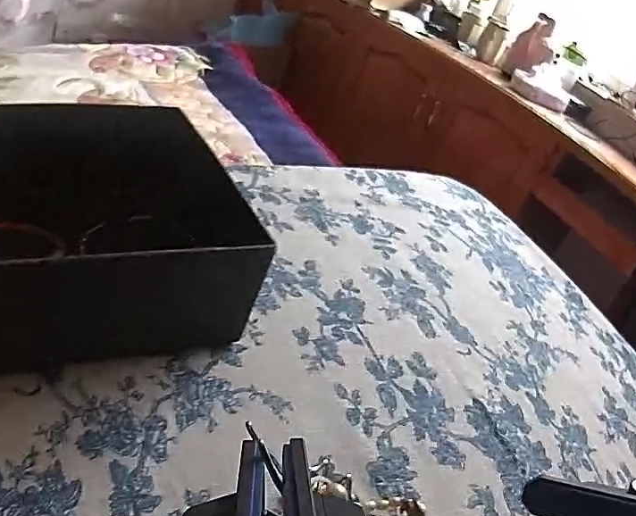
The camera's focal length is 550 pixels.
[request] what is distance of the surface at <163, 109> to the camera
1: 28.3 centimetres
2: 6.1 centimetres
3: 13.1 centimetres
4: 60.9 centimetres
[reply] 1
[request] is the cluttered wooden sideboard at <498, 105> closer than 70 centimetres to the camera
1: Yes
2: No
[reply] 2
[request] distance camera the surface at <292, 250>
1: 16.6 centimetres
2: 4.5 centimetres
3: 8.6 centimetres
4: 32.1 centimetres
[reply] 4
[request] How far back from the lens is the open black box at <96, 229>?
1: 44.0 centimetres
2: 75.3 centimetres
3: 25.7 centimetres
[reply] 3
